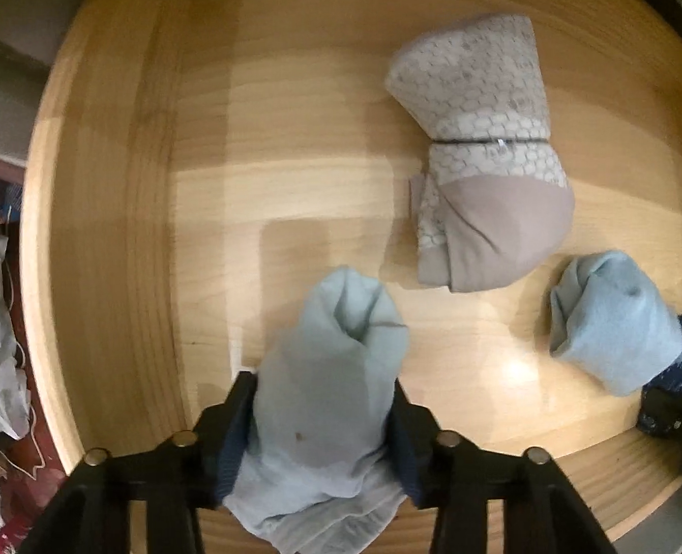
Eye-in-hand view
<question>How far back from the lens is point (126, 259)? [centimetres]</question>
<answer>8.8 centimetres</answer>
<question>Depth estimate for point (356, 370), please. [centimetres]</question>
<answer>8.5 centimetres</answer>
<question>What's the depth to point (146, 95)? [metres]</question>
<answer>0.089 metres</answer>
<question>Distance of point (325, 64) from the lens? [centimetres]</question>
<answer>11.2 centimetres</answer>
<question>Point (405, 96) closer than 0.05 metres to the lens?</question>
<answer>No</answer>
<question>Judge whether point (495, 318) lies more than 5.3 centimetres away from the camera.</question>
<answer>Yes</answer>
